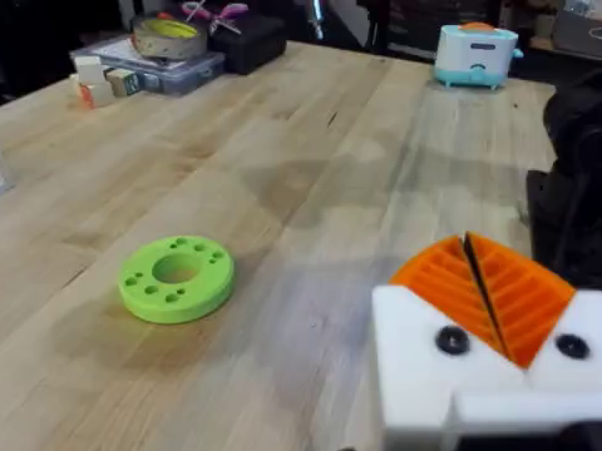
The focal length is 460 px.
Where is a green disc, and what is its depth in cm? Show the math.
Location: (177, 273)
Opposite edges: (118, 279), (232, 279)
Span in the image = 232 - 118 = 114 px
Physical span: about 8.6 cm
Distance from the camera = focal length * physical span / span in the image = 460 * 8.6 / 114 = 34.7 cm
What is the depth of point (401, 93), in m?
0.777
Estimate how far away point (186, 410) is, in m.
0.294
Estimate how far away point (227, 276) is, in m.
0.369
